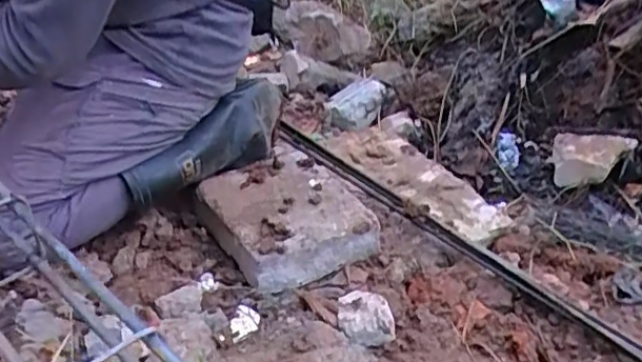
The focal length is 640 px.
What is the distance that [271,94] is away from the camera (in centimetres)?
111.2

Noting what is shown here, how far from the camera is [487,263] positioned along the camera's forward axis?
38.99 inches

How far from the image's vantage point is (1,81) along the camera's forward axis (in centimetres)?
71.1

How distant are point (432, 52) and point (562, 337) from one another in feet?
3.38

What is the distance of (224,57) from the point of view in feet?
3.14

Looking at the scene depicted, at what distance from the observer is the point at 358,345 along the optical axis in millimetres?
823

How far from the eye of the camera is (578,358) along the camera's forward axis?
0.84m

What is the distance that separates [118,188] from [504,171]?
2.560ft

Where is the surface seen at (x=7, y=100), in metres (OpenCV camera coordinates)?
(-0.559, -0.144, 1.135)

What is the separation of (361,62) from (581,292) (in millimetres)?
986

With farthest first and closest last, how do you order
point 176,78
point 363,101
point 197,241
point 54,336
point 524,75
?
point 363,101 → point 524,75 → point 197,241 → point 176,78 → point 54,336

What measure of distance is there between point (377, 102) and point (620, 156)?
596 millimetres

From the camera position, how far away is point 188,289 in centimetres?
87.0

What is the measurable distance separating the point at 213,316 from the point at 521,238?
544mm

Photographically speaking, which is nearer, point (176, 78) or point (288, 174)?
point (176, 78)

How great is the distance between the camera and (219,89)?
3.292 feet

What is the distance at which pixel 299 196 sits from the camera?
3.281 feet

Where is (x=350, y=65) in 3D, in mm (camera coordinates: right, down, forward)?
(81, -312, 1722)

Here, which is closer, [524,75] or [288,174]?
[288,174]

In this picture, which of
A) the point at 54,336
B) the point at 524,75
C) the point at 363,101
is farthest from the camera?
the point at 363,101

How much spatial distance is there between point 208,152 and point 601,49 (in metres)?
0.88

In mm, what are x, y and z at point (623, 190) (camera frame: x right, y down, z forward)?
(566, 19, 1190)

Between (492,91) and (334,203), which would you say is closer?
(334,203)
